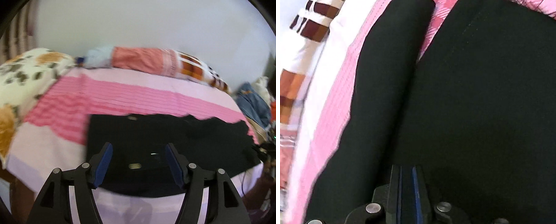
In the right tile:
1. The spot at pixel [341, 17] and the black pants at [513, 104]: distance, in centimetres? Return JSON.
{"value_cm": 44.4}
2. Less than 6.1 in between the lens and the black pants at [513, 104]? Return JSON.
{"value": true}
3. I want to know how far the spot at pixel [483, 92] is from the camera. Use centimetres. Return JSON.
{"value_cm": 12.9}
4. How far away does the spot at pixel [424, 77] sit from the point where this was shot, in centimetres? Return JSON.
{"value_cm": 16.9}
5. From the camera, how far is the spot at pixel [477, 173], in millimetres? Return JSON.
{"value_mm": 116}
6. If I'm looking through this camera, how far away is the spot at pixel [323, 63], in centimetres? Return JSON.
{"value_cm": 43.0}
